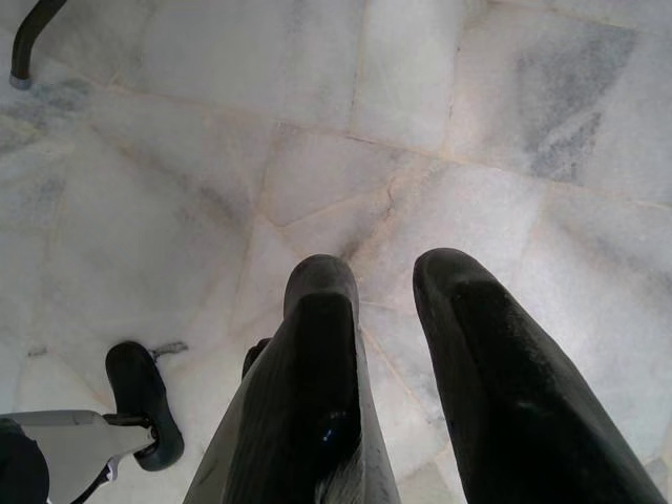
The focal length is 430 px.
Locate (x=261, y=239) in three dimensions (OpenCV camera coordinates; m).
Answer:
(-0.115, -0.011, 0.652)

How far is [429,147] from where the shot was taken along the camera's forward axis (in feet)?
2.129

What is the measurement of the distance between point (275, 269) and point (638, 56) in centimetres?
64.2

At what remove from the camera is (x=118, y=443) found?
18.91 inches

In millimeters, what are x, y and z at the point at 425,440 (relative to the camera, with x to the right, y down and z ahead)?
(135, 293, 638)

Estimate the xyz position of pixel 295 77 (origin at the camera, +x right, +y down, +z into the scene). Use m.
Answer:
(-0.064, -0.265, 0.658)

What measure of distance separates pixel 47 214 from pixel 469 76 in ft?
2.286

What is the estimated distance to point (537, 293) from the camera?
64.3cm

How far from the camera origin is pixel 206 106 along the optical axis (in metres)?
0.660

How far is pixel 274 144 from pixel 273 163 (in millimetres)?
30

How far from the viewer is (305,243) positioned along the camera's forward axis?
65.1 centimetres

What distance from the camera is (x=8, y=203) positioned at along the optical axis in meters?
0.668

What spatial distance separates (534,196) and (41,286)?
2.562 ft

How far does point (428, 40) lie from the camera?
653 millimetres

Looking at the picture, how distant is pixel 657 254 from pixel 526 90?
1.045 feet

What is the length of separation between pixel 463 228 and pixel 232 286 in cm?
36.5

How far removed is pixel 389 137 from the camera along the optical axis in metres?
0.651

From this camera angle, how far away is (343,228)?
650 millimetres
